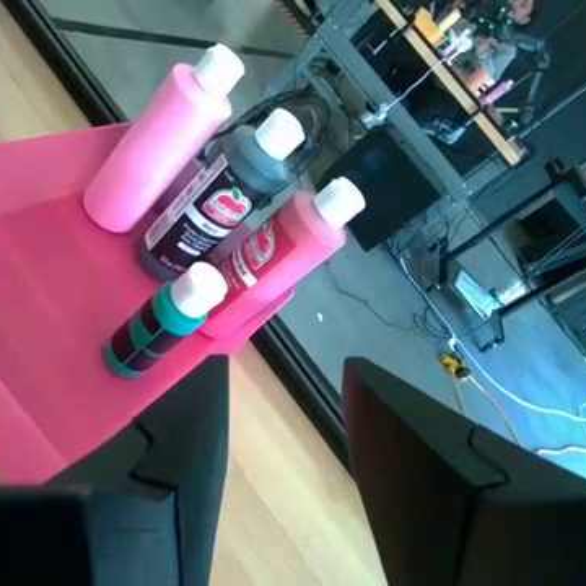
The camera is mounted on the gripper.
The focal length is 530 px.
Relative to the hand, does the pink tray at (x=0, y=287) fall on the left or right? Tell me briefly.
=> left
lateral/vertical alignment correction for the tall pink bottle at (x=188, y=111)
(Unit: cm) No need to be exact. Tell me briefly.
=> Slide 5 centimeters left and 4 centimeters up.
Distance the end effector must still advance to draw level with the tall pink bottle at (x=188, y=111) (cm)? No need to be exact. Tell me briefly.
=> 27 centimeters more.
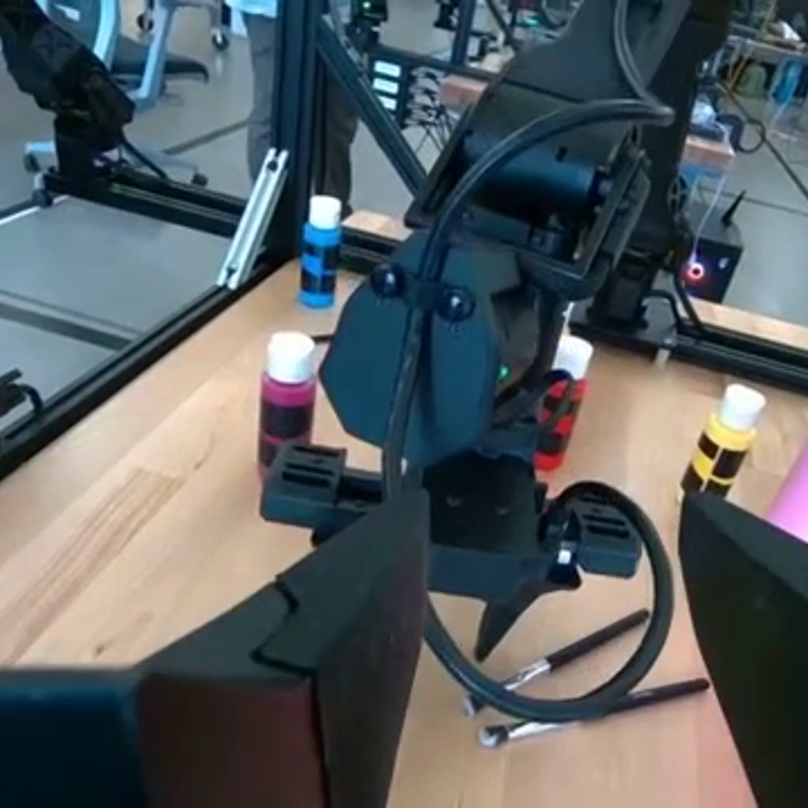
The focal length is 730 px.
Relative to the hand, does the pink black-banded bottle at (x=290, y=384) fall on the left or right? Tell me briefly.
=> left
Distance the end effector must still advance to draw level with the pink black-banded bottle at (x=290, y=384) (cm)? No need to be exact. Tell me briefly.
=> 32 centimeters more.
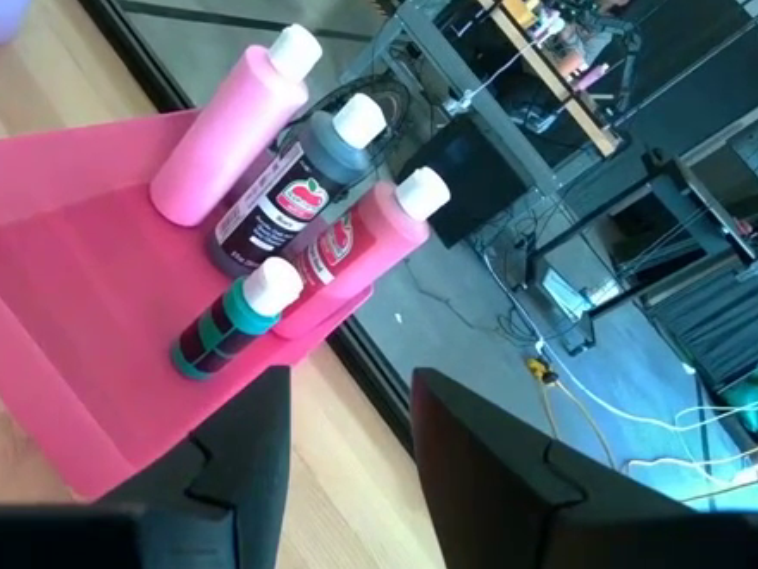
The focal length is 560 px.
Relative to the hand, does the tall pink bottle at (x=262, y=93) fall on the left or right? Tell me briefly.
=> left
Distance the end effector must still advance to draw level with the tall pink bottle at (x=262, y=93) (cm)? No need to be exact. Tell me briefly.
=> 27 centimeters more.
